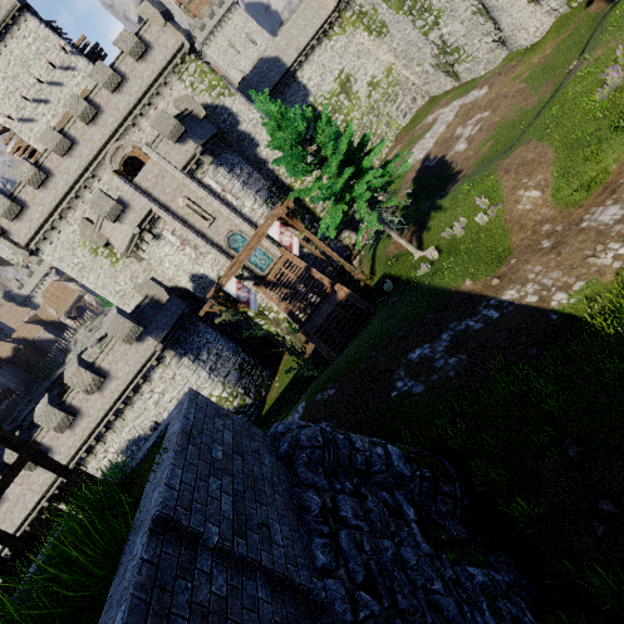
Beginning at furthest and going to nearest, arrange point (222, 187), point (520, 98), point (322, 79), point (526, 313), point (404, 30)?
point (322, 79)
point (404, 30)
point (222, 187)
point (520, 98)
point (526, 313)

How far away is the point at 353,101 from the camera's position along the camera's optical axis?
41.2 metres

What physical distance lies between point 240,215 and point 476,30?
24.0m

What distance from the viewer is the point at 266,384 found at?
99.6 feet

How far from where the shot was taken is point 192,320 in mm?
28781

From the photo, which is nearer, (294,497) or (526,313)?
(294,497)

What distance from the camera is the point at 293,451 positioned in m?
7.53

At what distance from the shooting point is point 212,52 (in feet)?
225

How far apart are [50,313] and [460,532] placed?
75942 mm

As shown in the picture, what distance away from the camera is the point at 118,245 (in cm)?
3033

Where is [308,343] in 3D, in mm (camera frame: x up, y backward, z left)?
(-2241, -29571, 231)

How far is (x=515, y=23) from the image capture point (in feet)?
87.7

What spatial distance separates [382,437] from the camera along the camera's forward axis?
452 inches

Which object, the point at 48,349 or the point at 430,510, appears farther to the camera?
the point at 48,349

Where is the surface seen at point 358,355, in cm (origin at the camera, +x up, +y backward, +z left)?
(-170, -1588, -185)

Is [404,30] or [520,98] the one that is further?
[404,30]

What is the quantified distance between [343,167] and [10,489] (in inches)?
1115

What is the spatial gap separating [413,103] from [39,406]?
42.5 m

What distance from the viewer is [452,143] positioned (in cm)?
2870

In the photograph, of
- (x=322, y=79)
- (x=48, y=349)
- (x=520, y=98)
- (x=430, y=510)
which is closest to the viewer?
(x=430, y=510)

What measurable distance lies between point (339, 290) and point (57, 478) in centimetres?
2222

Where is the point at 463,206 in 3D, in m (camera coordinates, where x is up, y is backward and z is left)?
(5.31, -19.70, -7.64)

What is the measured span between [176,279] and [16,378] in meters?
48.5
